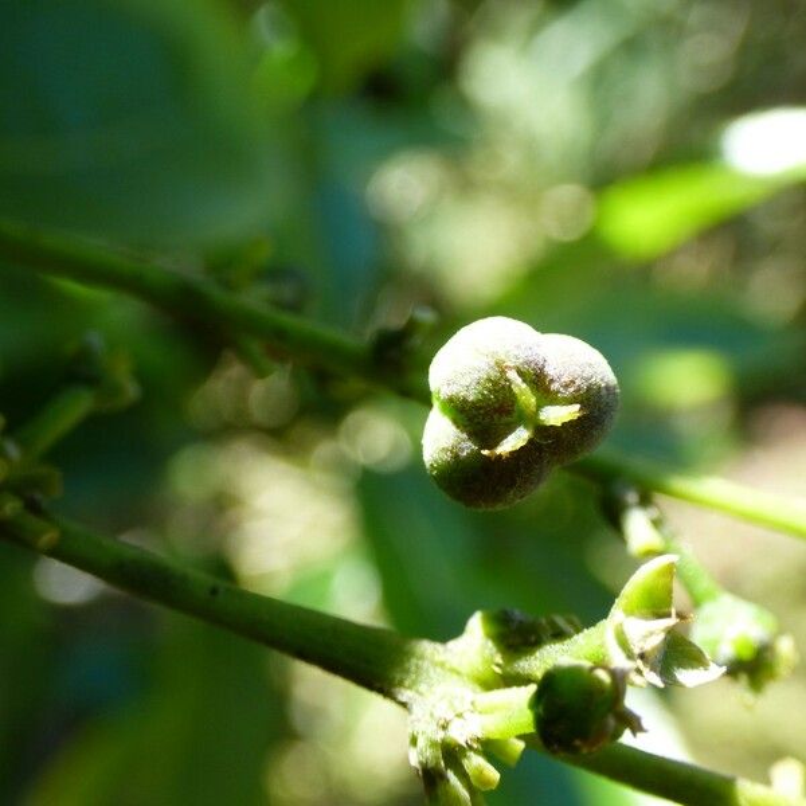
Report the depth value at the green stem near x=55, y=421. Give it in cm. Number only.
10.0

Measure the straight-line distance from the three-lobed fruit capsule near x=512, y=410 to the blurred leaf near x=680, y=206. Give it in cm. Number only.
10.7

